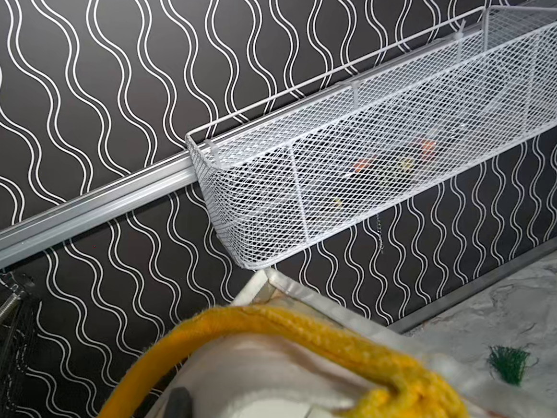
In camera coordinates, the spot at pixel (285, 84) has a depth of 410 mm.
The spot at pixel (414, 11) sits 457 mm from the camera.
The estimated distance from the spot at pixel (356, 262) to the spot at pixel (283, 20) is 345 mm.
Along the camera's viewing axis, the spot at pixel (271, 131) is 385 mm out.
